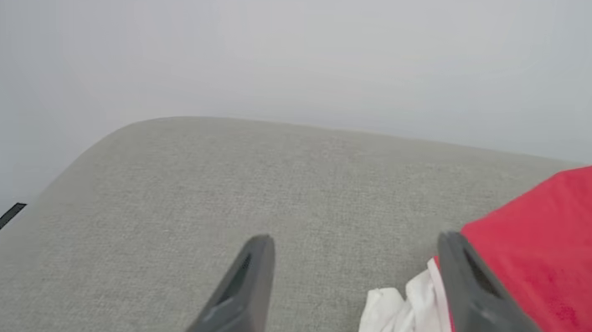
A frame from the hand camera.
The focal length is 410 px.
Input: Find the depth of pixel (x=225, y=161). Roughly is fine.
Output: 41 centimeters.
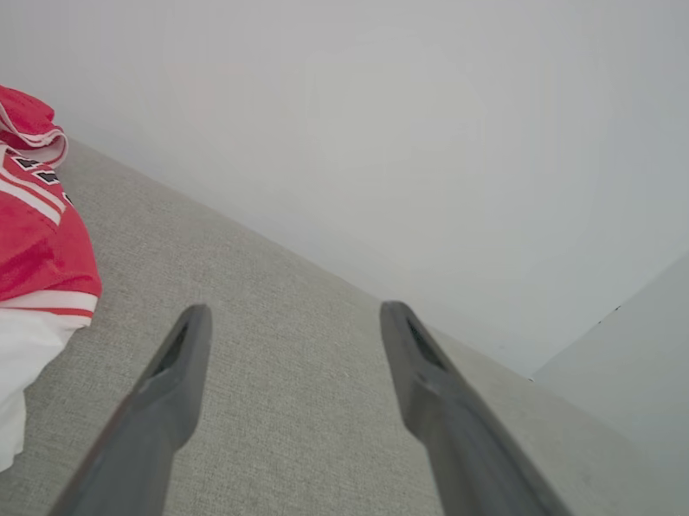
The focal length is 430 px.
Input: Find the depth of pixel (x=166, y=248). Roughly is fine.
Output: 32 centimeters.
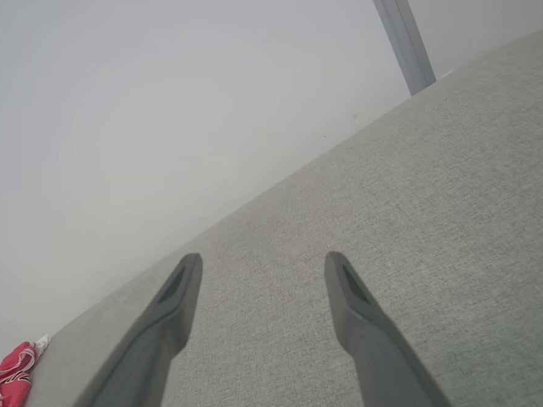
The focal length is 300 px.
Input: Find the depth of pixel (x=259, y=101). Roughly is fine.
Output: 55 centimeters.
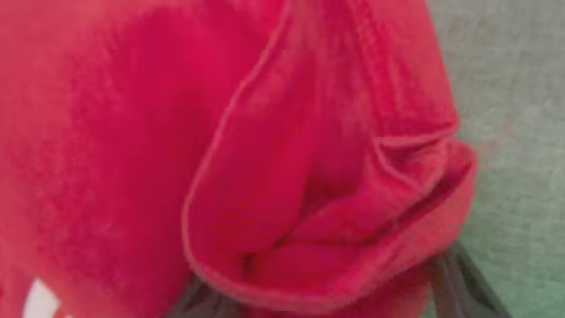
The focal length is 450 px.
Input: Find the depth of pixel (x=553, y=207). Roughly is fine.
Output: 9 centimeters.
